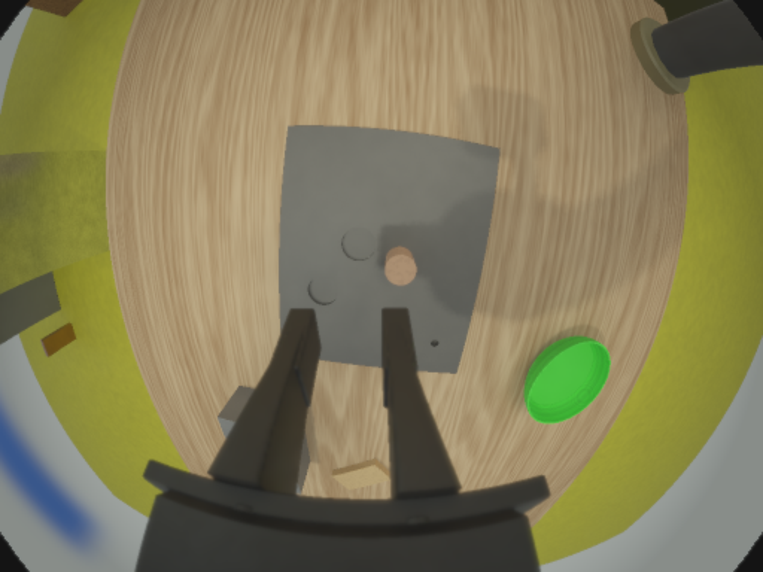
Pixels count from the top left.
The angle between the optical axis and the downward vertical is 18 degrees.
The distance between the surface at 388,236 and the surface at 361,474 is 10in.
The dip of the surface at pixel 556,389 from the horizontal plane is 0 degrees.
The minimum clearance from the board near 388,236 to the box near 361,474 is 5in.
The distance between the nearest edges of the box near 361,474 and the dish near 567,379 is 7in.
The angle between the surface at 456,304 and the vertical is 90 degrees.
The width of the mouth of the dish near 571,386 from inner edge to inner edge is 4in.
